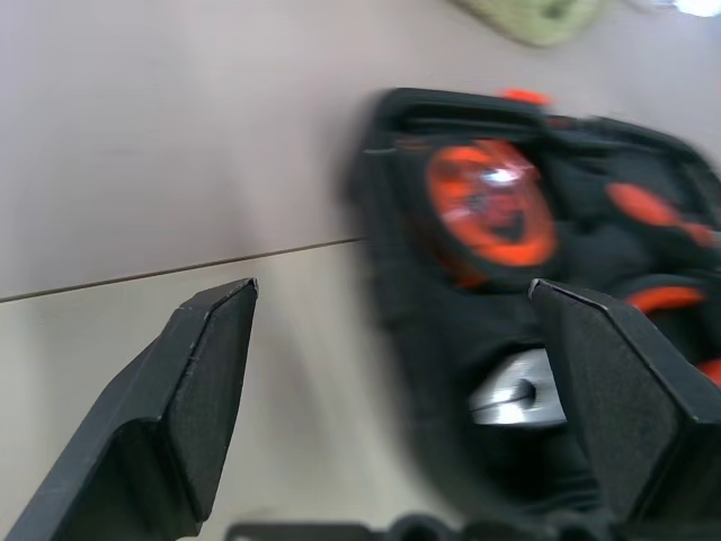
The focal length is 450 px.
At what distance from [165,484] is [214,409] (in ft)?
0.045

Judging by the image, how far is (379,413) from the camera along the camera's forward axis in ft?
0.511

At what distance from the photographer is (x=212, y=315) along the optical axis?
7.6 cm

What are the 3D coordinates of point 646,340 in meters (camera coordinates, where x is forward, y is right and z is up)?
(0.070, 0.045, -0.011)

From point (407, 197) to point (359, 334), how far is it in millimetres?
53

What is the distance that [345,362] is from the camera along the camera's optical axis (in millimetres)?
158

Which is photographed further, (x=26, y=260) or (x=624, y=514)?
(x=26, y=260)

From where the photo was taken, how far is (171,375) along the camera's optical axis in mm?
64

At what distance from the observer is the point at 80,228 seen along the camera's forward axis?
144 millimetres

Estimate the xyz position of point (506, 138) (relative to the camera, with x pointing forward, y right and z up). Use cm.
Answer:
(20.2, 6.6, 6.1)

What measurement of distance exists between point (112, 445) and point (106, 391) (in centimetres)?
1.2

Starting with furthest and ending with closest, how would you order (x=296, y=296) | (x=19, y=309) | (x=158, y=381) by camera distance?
(x=296, y=296) > (x=19, y=309) > (x=158, y=381)

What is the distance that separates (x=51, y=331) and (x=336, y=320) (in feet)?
0.293

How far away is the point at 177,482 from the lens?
2.53 inches

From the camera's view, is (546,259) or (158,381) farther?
(546,259)

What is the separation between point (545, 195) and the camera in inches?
7.23

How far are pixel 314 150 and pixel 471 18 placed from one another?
0.596ft

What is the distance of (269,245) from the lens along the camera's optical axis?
0.543 ft

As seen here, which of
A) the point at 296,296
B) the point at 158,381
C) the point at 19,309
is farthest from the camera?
the point at 296,296

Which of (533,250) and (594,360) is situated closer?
(594,360)

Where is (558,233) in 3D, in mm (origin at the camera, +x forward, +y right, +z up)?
(178, 79, 15)

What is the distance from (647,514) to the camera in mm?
66

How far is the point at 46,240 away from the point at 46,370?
4.1 centimetres
